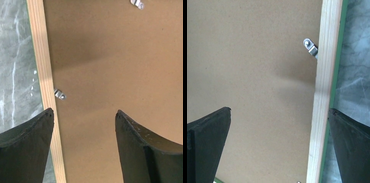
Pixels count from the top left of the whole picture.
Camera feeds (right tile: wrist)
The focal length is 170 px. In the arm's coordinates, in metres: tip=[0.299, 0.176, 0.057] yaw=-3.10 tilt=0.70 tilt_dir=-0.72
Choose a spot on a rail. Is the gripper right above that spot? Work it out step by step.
Rail: at (324, 56)
Going straight down, the gripper lands at: (297, 96)
Gap right in the picture ≈ 0.027 m
Gap up in the picture ≈ 0.046 m
Picture right, in the arm's axes = (cos(yaw), sin(yaw)) = (cos(-3.10), sin(-3.10)) = (-0.999, -0.042)
Picture up, in the arm's axes = (-sin(yaw), cos(yaw)) = (0.042, -0.999)
Move = gap right × picture right + gap up × picture up = 0.027 × (-0.999, -0.042) + 0.046 × (0.042, -0.999) = (-0.025, -0.047) m
New position = tip + move = (0.299, 0.176) + (-0.025, -0.047) = (0.274, 0.129) m
Length of the move = √((-0.025)² + (-0.047)²) = 0.053 m
Lined up (within 0.02 m)? 0.053 ≥ 0.02, so no
